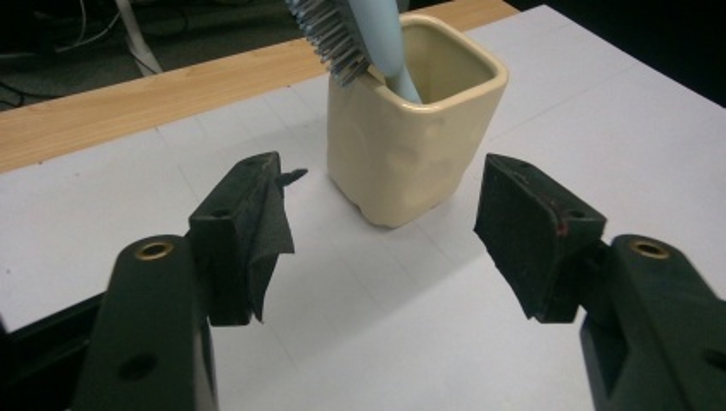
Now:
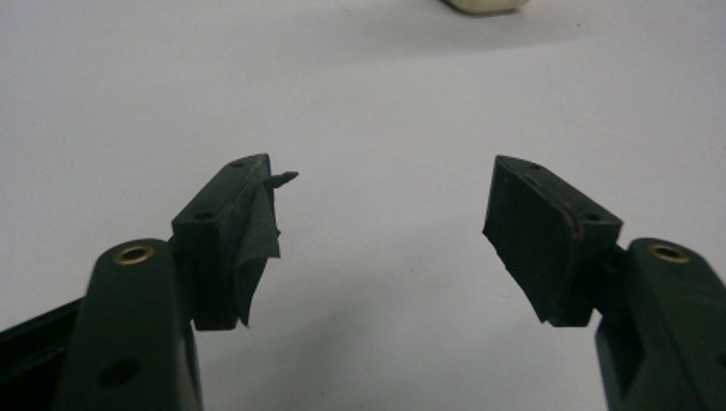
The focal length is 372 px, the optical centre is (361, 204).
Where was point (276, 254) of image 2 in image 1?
on the gripper
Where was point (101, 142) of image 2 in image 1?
out of view
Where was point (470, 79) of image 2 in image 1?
[387, 377]
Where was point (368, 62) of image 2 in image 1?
[263, 385]
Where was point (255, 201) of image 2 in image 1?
on the gripper
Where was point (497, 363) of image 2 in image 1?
out of view
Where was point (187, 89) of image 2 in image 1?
out of view
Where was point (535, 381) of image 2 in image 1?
out of view
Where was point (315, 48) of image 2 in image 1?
hidden
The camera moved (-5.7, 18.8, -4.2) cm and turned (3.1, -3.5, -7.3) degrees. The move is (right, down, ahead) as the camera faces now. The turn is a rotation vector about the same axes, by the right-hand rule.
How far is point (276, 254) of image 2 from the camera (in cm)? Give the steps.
Same point in image 1: it moves with the camera, so can't triangulate
Depth by eye ≈ 9.3 cm
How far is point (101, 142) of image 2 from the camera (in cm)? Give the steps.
Same point in image 1: out of view, so can't triangulate
Depth by eye ≈ 15.8 cm
